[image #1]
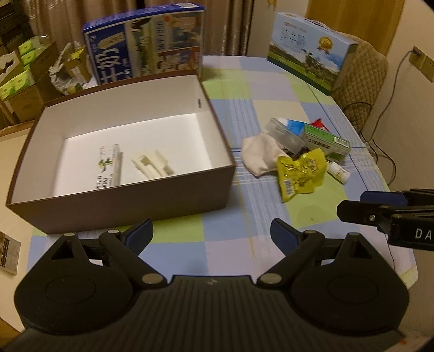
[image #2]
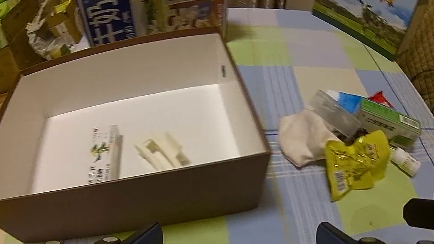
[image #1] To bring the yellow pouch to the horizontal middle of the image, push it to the left.
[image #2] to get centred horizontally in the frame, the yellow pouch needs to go left.
